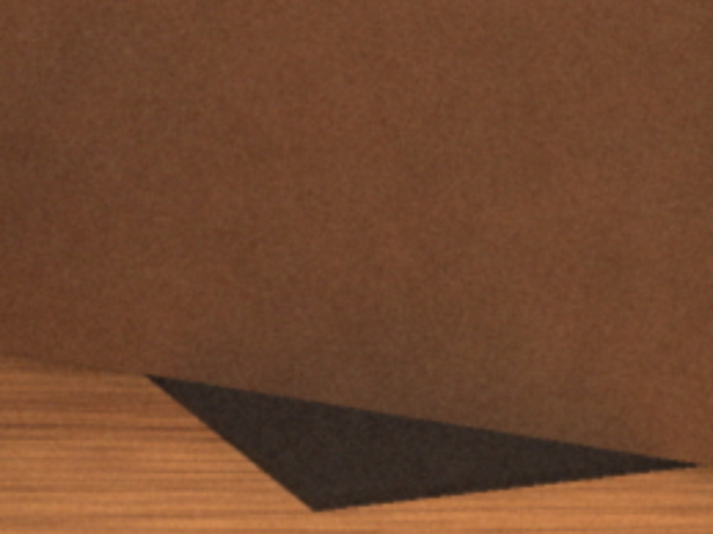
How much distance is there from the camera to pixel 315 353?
16.86 inches

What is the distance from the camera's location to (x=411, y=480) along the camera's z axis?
0.387 metres

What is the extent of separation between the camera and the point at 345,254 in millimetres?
421

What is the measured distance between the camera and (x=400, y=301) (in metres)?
0.420

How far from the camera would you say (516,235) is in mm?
411
